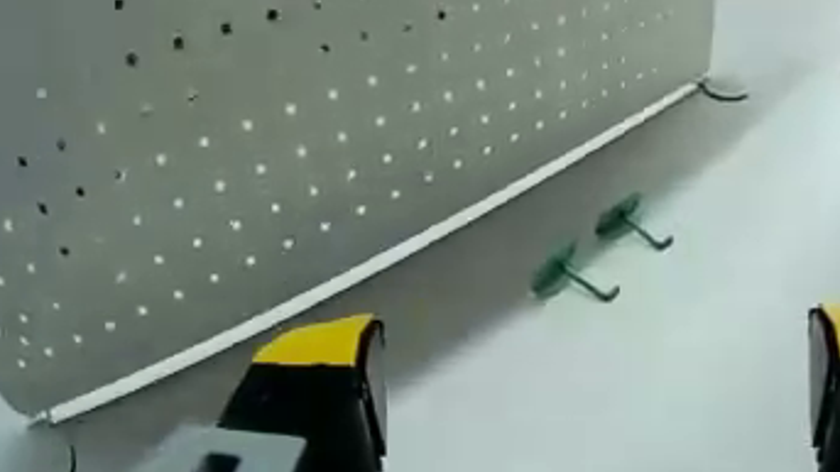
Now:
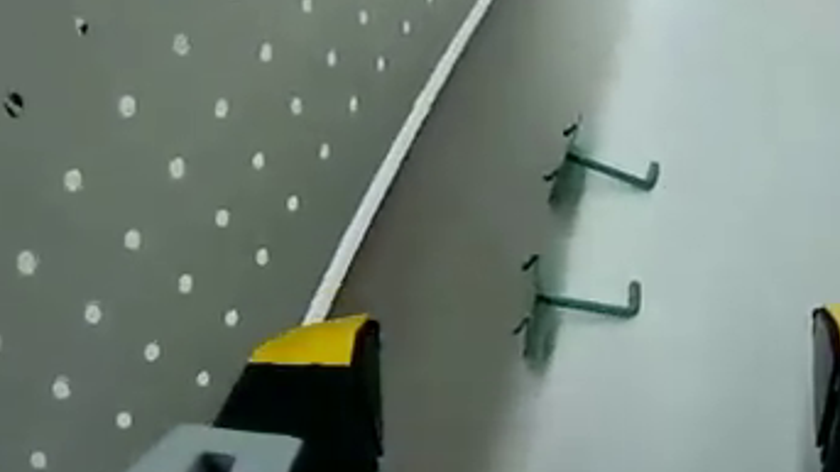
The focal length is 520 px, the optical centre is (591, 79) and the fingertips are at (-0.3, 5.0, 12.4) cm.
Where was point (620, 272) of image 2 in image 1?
[614, 280]
